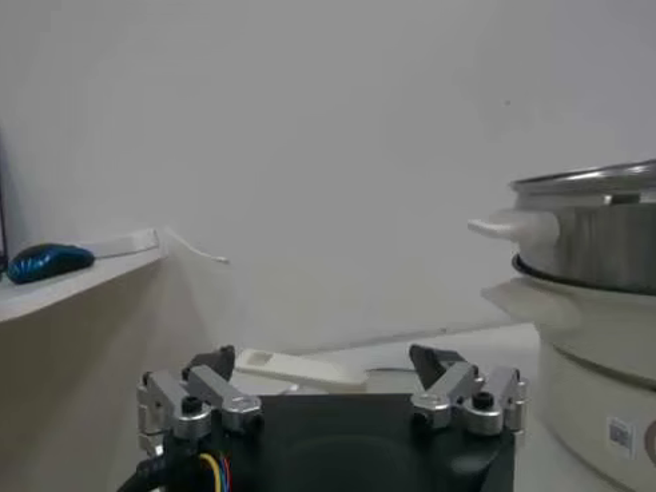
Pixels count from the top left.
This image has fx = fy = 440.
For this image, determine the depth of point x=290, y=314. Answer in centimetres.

68.9

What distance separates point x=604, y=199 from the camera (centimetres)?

27.9

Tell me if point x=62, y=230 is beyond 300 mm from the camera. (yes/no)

yes

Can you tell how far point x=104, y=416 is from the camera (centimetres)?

72.1

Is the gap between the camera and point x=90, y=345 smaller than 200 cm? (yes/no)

yes

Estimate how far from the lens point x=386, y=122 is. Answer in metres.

0.642

